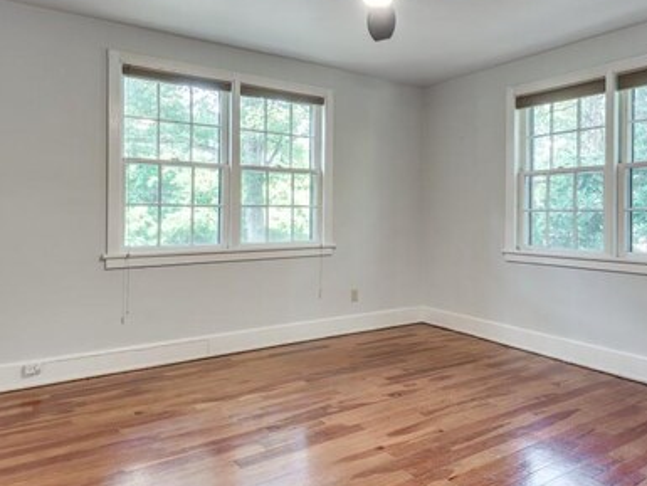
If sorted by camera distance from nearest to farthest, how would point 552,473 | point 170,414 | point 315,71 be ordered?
point 552,473, point 170,414, point 315,71

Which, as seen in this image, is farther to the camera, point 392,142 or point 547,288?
point 392,142

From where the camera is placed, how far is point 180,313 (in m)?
4.31

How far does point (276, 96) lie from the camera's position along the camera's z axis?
4.63 m

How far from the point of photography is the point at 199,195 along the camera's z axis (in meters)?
4.35

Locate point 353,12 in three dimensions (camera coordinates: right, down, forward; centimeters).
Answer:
(21, -155, 350)

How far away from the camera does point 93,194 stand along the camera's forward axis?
154 inches

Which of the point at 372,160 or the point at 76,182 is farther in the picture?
the point at 372,160

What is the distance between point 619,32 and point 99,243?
4066 millimetres

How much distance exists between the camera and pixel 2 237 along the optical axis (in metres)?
3.65

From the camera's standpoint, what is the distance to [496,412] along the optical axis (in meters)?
3.18

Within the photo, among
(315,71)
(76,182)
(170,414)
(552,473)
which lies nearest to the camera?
(552,473)

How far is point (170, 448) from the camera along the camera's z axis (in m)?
2.81

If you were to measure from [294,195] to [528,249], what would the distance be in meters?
2.10

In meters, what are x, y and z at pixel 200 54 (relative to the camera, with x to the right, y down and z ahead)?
(-0.96, -1.50, 4.25)

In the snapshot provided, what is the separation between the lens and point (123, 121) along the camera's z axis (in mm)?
3993

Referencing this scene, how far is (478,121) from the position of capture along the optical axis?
4927mm

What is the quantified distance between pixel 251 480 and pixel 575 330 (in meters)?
2.87

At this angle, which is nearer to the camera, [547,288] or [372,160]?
[547,288]

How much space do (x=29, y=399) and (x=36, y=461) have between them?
955 mm

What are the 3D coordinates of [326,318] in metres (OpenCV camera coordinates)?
(0.05, 0.69, 5.07)

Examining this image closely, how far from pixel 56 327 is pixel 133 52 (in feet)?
6.58

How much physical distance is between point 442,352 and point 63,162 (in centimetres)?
322
